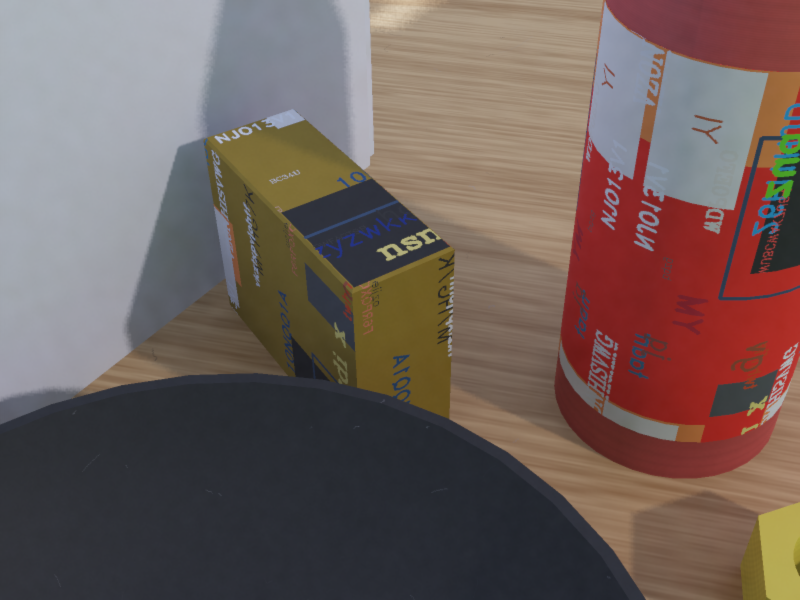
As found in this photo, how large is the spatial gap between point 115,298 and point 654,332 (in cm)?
15.5

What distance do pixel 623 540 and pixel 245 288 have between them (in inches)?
5.19

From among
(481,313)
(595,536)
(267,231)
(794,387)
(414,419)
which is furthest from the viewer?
(481,313)

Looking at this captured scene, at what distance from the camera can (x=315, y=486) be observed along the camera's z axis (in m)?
0.242

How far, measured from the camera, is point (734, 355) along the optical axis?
9.54 inches

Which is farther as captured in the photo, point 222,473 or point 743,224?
point 222,473

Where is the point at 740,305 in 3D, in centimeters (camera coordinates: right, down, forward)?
(7.8, 0.1, 23.1)

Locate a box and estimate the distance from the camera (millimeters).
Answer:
[331,264], 242 millimeters

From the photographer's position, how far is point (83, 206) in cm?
27.3

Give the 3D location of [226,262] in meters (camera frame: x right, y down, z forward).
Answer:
(-0.054, -0.012, 0.313)

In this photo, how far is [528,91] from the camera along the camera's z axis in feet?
1.414

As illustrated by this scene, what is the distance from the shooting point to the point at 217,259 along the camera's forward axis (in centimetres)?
33.1

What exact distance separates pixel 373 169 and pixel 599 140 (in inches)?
6.58

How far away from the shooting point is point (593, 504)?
267 millimetres

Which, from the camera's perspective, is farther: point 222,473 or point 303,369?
point 303,369

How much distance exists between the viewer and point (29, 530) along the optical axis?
0.764ft

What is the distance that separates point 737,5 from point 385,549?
13.9 cm

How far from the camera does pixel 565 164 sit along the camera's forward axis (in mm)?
388
